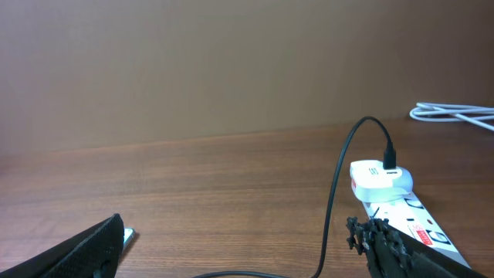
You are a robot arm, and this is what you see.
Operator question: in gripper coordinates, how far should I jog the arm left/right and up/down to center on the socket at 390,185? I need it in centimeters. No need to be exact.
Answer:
18 to the right; 11 down
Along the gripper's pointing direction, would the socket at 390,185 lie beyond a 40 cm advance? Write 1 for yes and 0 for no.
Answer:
0
